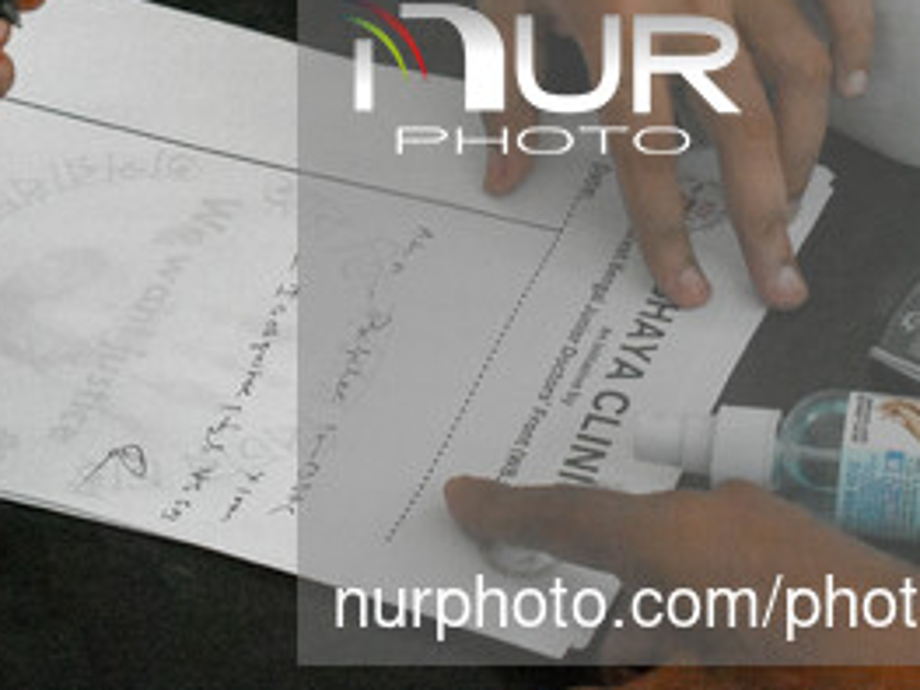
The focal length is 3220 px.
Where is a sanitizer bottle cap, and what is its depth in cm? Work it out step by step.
Position in the image: (711, 443)
Opposite edges: (634, 439), (778, 446)
Apparent size = sqrt((778 - 634)**2 + (446 - 439)**2) = 144 px
Actual size ~ 3.4 cm
Depth = focal length * actual size / apparent size = 3220 * 3.4 / 144 = 76.0 cm
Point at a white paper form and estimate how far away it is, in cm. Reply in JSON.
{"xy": [176, 302], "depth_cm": 83.2}
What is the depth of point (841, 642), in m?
0.733
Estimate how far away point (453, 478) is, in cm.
78.3
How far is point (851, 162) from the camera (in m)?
0.839
